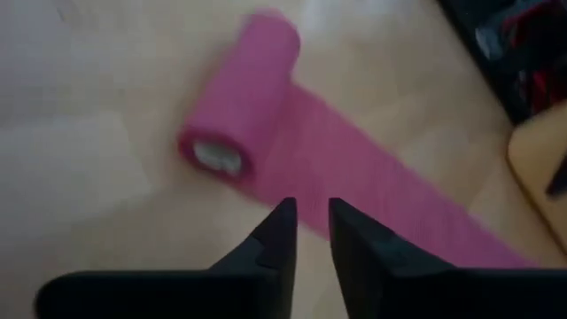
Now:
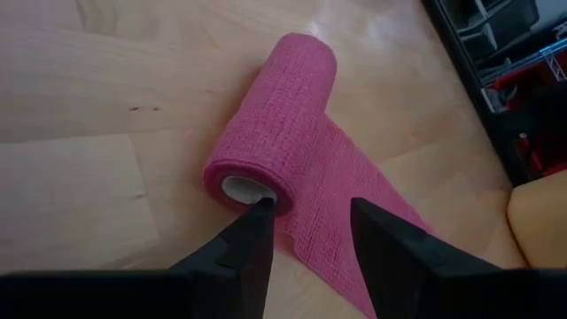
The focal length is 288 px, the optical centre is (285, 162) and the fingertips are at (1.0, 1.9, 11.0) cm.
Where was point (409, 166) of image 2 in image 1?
[391, 118]
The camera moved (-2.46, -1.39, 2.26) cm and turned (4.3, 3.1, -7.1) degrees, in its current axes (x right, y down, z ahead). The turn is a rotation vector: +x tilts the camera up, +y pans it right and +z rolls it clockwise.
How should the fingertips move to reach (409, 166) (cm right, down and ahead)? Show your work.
Match in image 1: (391, 118)
Lens distortion: small
With the camera's turn undone = (391, 118) rotated by (-4.3, -3.1, 7.1) degrees = (376, 153)
Shift in x = 376 - 409 = -33 px
Pixels from centre = 376 - 285 = 91 px
Depth = (focal length · move right - pixels from centre · move ahead) / shift = (288 · (-2.46) - 91 · 2.26) / (-33) = (-708.48 - 205.66) / (-33) = -914.14 / (-33) = 27.7 cm
Right of the camera = (x - centre x) · depth / focal length = (409 - 285) · 27.7 / 288 = 11.9 cm
Down from the camera = (y - centre y) · depth / focal length = (166 - 162) · 27.7 / 288 = 0.4 cm
Offset = (right, down, depth) - fingertips = (11.9, 0.4, 27.7) - (1.0, 1.9, 11.0) = (10.9, -1.5, 16.7) cm
Is that point where the fingertips would close? no
